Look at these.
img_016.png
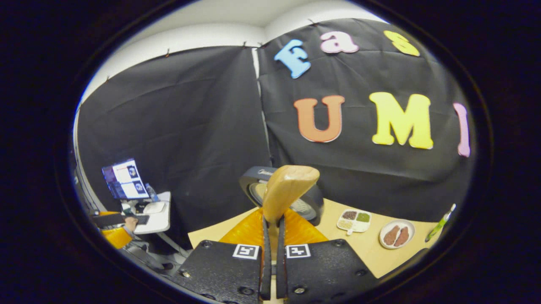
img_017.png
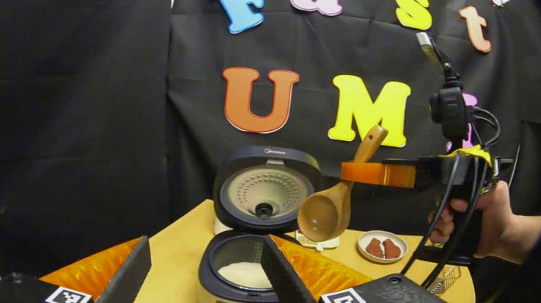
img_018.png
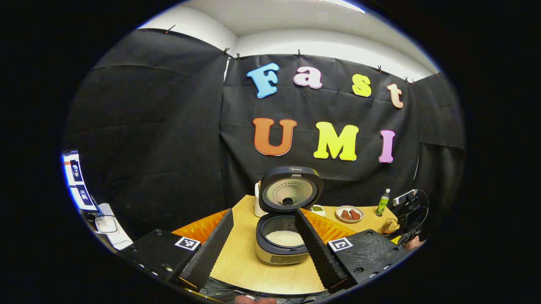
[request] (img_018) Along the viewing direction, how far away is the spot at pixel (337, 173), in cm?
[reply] About 87.4 centimetres.
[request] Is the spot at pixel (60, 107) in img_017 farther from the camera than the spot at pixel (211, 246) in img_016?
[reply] Yes.
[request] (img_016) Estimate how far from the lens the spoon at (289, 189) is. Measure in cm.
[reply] About 9.3 centimetres.
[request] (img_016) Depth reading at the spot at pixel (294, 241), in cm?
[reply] About 7.5 centimetres.
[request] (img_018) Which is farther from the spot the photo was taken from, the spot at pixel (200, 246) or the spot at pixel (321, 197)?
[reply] The spot at pixel (321, 197).
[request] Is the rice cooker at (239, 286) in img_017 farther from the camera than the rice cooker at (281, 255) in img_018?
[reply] Yes.
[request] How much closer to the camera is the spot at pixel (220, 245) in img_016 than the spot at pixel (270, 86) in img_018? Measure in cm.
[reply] 83.1 centimetres.
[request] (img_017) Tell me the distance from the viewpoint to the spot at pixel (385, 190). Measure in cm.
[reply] About 90.7 centimetres.
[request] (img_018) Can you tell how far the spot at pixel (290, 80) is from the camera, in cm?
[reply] About 85.7 centimetres.
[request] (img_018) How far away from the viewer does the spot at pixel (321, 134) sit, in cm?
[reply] About 88.3 centimetres.
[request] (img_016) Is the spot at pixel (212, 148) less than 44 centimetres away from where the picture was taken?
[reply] No.
